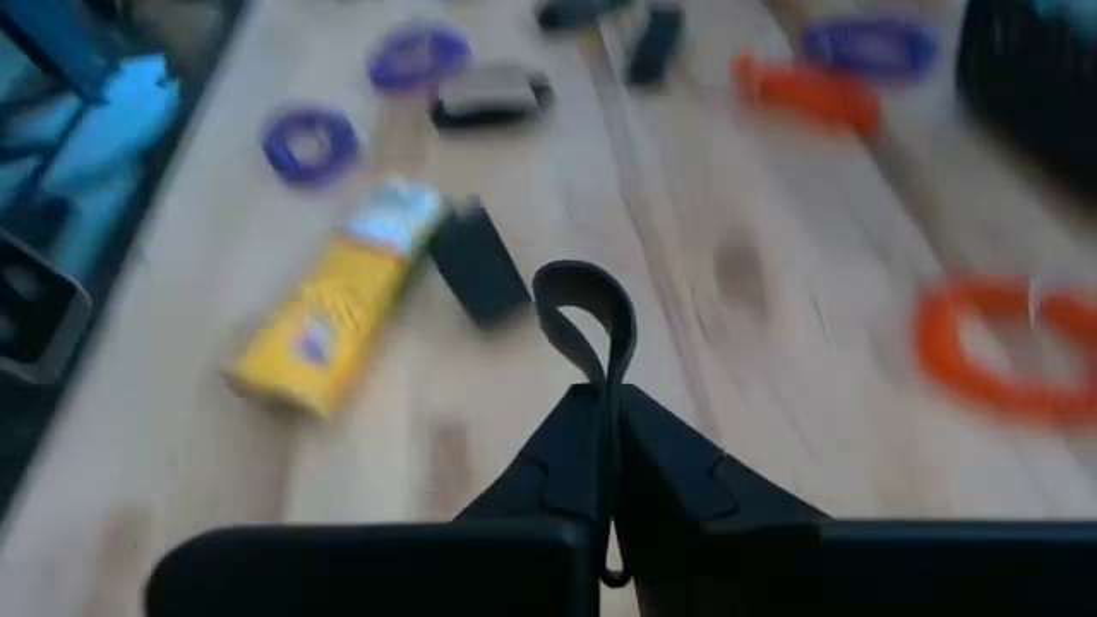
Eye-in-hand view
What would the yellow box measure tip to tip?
around 9.7 cm

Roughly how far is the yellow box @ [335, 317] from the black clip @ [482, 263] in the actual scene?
around 5.3 cm

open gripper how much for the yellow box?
around 3.3 cm

